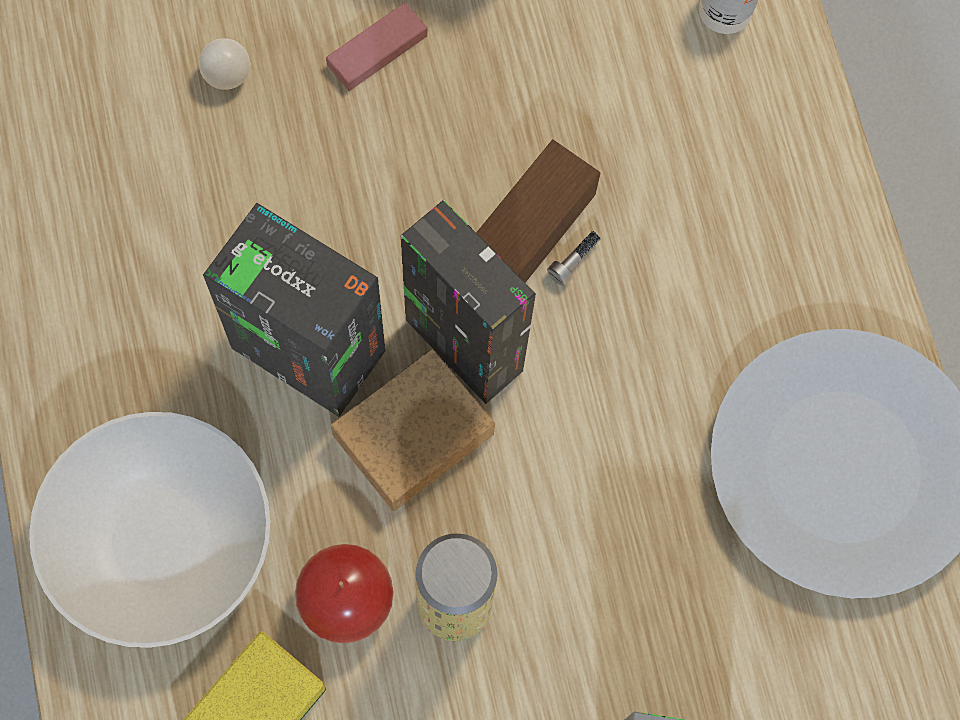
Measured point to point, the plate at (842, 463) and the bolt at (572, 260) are 0.25 m apart.
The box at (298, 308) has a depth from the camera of 1.09 m.
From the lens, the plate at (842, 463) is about 1.23 m away.
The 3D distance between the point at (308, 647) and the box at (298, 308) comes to 0.26 m.
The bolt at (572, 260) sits 1.26 m from the camera.
